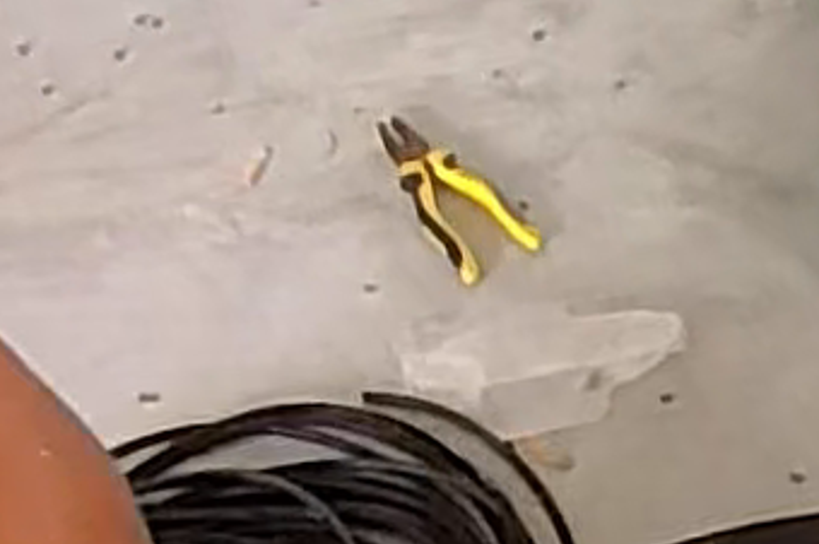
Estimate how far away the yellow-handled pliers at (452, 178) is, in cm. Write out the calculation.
Edges: (377, 122), (482, 276)
True span across the view ≈ 15.4 cm
Span in pixels = √((482 - 377)² + (276 - 122)²) = 186 px
Focal length ≈ 1610 px
Distance = focal length · true span / span in pixels = 1610 · 15.4 / 186 = 133.3 cm
